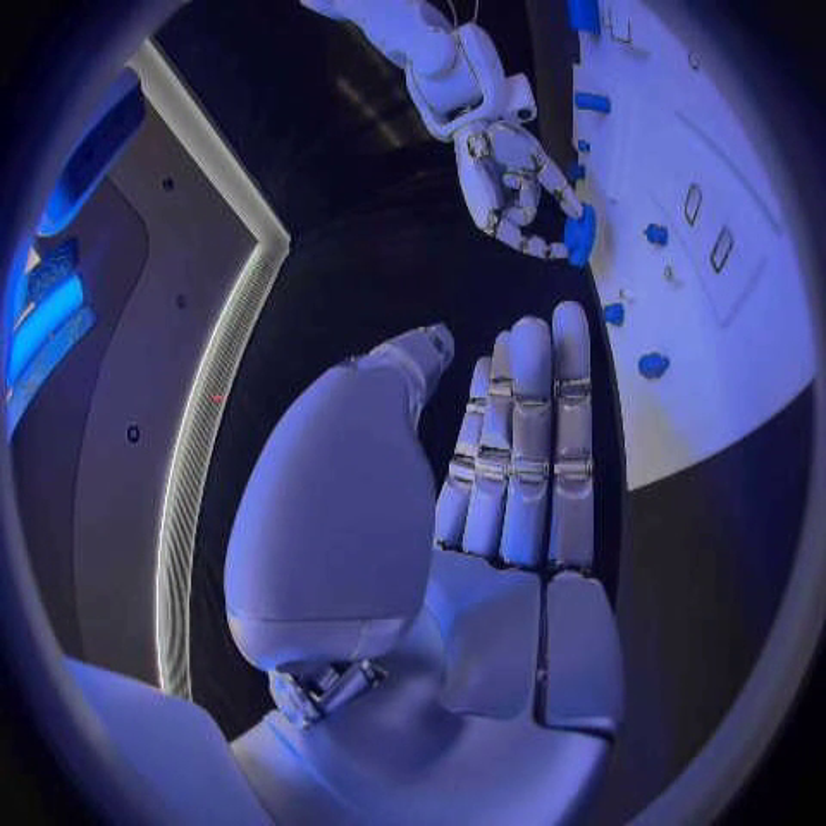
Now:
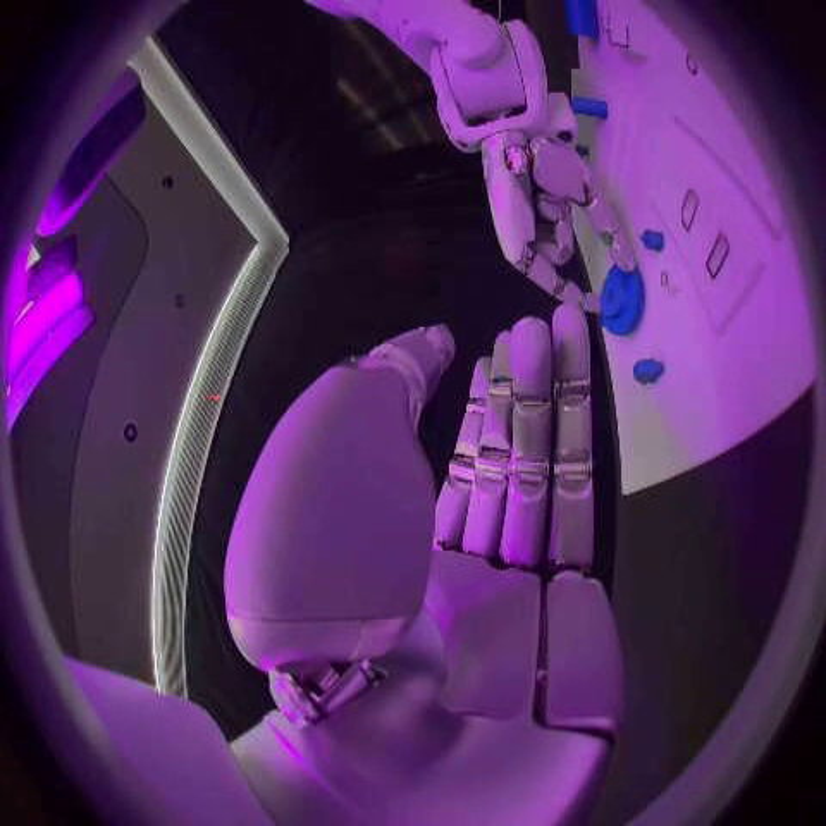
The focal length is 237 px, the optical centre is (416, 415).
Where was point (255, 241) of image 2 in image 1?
[256, 241]
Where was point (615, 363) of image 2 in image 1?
[619, 359]
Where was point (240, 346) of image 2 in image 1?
[241, 347]
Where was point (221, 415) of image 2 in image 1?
[223, 415]
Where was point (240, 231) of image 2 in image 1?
[240, 231]
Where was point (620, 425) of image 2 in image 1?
[624, 422]
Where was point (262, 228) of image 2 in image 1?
[263, 227]
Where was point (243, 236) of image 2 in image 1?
[244, 236]
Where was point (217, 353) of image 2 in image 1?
[219, 354]
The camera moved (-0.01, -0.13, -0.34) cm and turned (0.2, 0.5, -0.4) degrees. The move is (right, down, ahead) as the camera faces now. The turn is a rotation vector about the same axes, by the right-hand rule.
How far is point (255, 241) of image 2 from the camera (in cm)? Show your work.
Same point in image 1: (256, 241)
Lens distortion: too large to triangulate
Depth ≈ 97.3 cm
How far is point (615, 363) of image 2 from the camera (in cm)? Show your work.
Same point in image 1: (619, 359)
Lens distortion: too large to triangulate
Depth ≈ 20.0 cm
